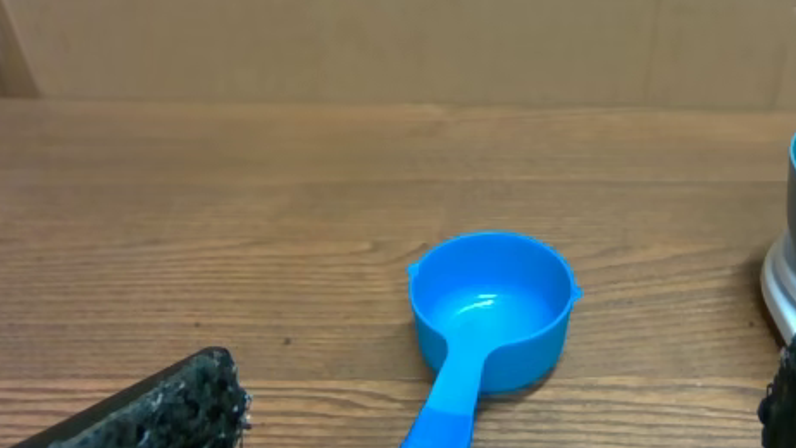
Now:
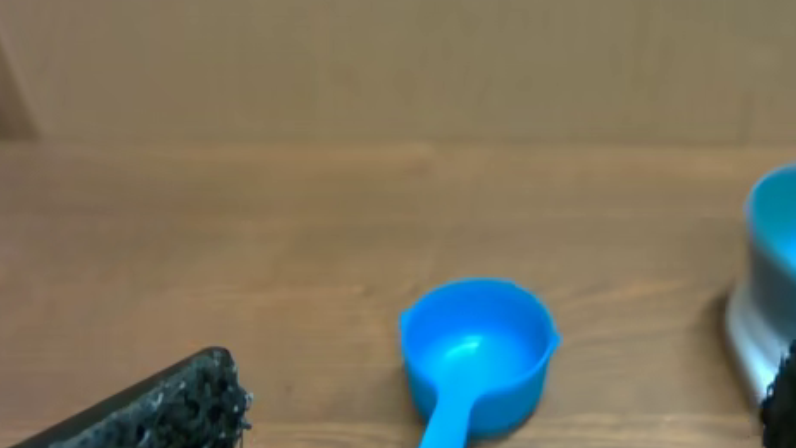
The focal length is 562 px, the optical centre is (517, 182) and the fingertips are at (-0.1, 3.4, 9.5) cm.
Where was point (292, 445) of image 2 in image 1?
[290, 402]
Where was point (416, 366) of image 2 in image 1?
[424, 322]
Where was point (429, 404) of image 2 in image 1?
[438, 361]
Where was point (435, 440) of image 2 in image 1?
[441, 402]
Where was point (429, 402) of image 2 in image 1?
[438, 360]
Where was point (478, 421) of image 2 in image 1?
[490, 381]
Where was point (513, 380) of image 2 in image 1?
[530, 336]
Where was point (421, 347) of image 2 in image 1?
[430, 303]
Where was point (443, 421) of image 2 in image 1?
[451, 381]
